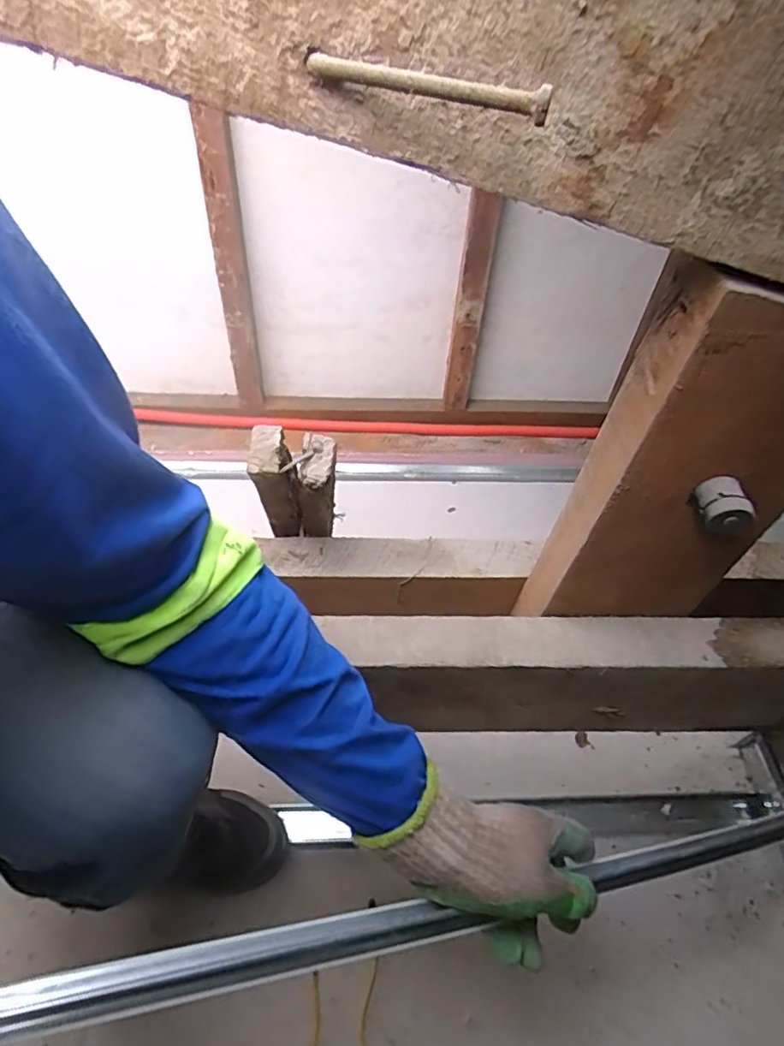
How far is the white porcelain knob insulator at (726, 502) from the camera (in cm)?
32.0
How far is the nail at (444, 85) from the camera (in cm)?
16.6
